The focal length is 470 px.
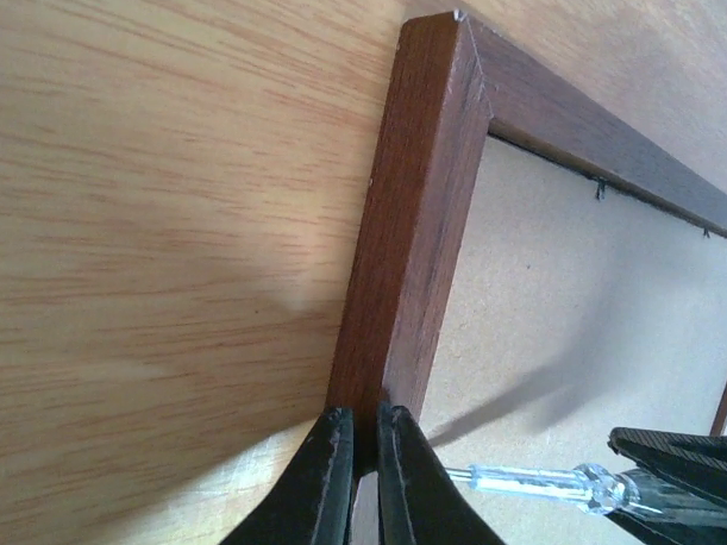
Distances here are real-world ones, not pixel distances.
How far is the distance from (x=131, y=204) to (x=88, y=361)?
2.4cm

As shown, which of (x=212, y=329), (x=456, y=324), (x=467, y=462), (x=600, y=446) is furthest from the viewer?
(x=600, y=446)

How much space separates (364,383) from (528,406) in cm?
8.1

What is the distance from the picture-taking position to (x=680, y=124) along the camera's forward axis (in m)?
0.203

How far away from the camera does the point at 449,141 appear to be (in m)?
0.088

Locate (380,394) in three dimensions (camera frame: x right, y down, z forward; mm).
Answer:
(3, 24, 92)

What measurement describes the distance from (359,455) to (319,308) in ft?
0.098

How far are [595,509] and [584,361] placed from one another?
0.193ft

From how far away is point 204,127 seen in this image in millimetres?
72

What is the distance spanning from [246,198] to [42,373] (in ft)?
0.131

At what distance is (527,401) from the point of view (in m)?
0.149

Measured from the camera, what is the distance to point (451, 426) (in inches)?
4.95

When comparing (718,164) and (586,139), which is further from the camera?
(718,164)

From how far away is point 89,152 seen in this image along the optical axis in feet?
0.206

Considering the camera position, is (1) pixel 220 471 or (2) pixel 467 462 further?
(2) pixel 467 462

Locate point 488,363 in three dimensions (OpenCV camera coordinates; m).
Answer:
(0.034, 0.025, 0.128)

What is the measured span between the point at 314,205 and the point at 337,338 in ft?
0.099

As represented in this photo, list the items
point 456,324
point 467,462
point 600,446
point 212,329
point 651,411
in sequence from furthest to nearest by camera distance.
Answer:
point 651,411 → point 600,446 → point 467,462 → point 456,324 → point 212,329

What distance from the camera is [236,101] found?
74 mm

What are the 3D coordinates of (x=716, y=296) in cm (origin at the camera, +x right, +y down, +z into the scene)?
(21.8, 1.5, 28.5)

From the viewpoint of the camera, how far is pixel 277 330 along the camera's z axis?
9.1 cm

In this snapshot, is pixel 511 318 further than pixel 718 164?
No

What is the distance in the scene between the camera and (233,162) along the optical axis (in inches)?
3.00
